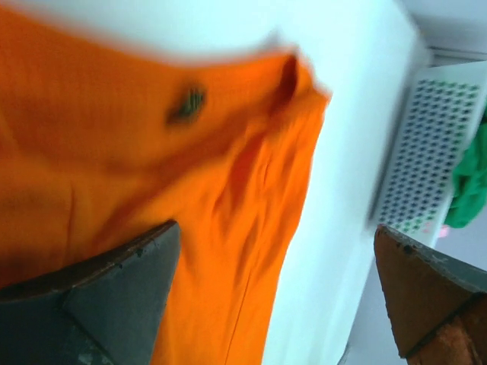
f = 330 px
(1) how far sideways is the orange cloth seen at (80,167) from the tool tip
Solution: Left 6.1 cm.
